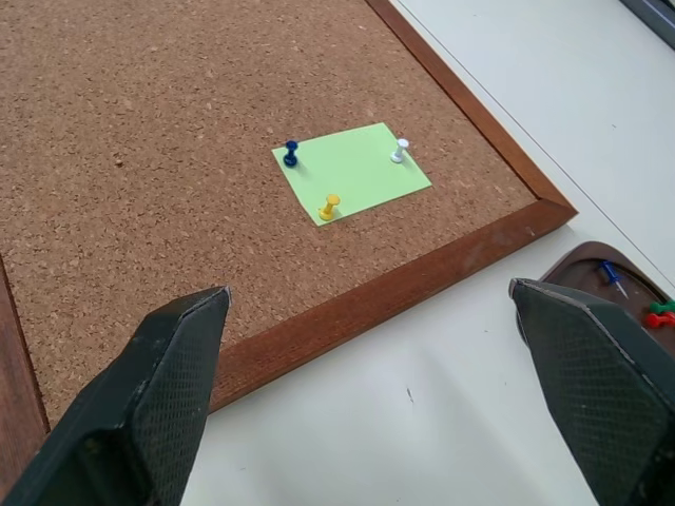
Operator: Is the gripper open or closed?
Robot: The gripper is open, with its two fingers spread wide apart.
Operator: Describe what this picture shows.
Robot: A wood-framed cork board lies on a white surface with a light green note pinned to it by blue, yellow and white pushpins, while a brown tray with more pushpins sits to the right and two dark gripper fingers reach in from the bottom.
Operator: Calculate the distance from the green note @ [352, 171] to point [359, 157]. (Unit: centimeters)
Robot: That's roughly 1.1 centimetres.
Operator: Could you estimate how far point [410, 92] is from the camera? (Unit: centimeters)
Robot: Point [410, 92] sits about 26.8 centimetres away.
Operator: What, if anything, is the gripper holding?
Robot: The gripper isn't holding anything.
